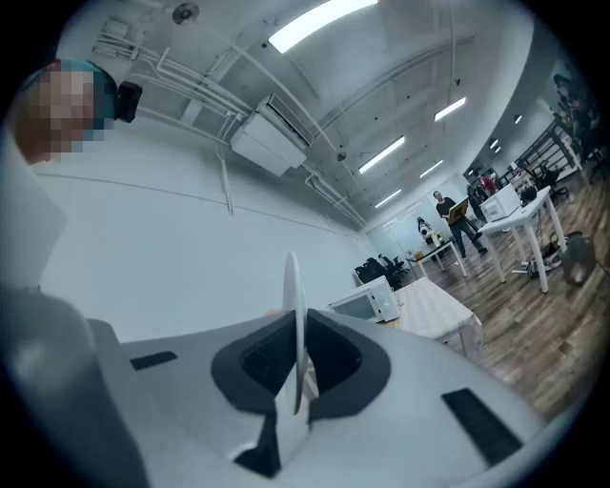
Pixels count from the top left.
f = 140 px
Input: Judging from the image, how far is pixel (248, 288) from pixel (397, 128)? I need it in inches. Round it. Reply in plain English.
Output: Best guess: 186 inches.
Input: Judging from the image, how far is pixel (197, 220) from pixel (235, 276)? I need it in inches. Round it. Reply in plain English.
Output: Best guess: 20 inches.
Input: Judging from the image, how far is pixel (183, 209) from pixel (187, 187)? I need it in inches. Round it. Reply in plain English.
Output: Best guess: 10 inches.
